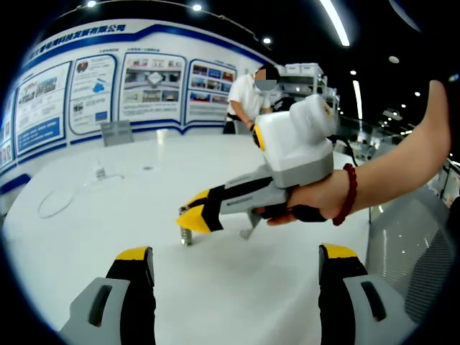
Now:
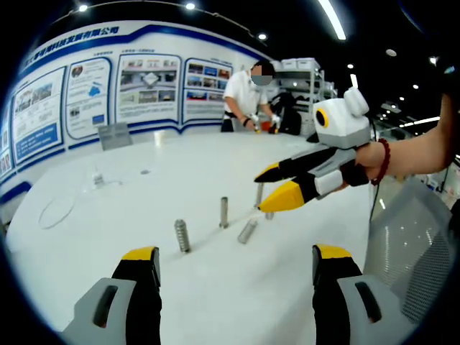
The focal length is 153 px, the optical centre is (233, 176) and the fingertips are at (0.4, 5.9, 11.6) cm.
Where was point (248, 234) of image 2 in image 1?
[249, 230]
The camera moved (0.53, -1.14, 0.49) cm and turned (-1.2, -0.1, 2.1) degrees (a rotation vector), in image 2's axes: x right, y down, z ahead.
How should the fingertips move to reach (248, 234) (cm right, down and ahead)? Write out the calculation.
In image 1: (249, 230)
Lens distortion: small
Without the rotation = (249, 230) rotated by (1.2, 0.1, -2.1) degrees = (251, 226)
Shift in y = 226 - 234 = -8 px, too small to triangulate
Depth ≈ 23.4 cm
Right of the camera ≈ 2.4 cm
Down from the camera ≈ 9.4 cm
From the fingertips = (right, down, depth) - fingertips = (2.4, 9.4, 23.4) - (0.4, 5.9, 11.6) = (2.0, 3.5, 11.8) cm
Would the fingertips close on that exact spot? no
